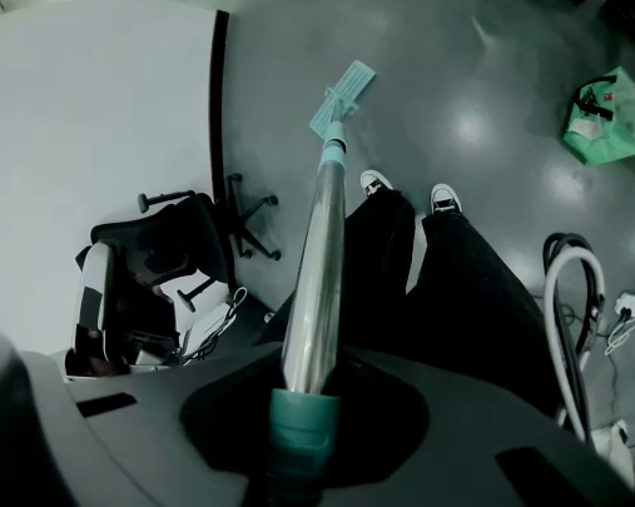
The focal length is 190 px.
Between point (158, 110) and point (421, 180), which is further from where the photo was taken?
point (158, 110)

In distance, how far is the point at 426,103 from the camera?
19.90 inches

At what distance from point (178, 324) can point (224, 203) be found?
3.948 ft

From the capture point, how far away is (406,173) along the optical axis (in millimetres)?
659

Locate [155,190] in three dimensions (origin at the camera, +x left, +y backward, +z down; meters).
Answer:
(1.050, -0.962, -0.400)

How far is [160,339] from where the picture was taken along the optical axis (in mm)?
164

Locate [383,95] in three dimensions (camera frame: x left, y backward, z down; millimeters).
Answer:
(-258, -571, -599)

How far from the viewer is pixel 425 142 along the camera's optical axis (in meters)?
0.571

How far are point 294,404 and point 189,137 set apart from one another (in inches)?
59.22

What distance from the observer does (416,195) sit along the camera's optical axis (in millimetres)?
672

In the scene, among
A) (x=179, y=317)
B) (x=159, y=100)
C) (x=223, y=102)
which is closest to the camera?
(x=159, y=100)

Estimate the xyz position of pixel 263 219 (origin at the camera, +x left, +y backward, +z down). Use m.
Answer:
(0.370, -1.256, -0.232)

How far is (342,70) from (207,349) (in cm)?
199.2

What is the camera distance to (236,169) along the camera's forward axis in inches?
47.89

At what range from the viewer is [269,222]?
4.029 ft

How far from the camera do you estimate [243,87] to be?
882 mm

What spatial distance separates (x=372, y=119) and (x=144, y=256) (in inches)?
56.98

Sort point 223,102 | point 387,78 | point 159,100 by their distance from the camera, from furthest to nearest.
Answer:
point 223,102, point 159,100, point 387,78

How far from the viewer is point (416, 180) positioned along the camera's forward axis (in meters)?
0.648

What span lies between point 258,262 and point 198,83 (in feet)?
4.544

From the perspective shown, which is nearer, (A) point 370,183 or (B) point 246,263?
(A) point 370,183

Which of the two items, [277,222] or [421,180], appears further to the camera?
[277,222]

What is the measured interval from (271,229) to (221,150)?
28.85 inches
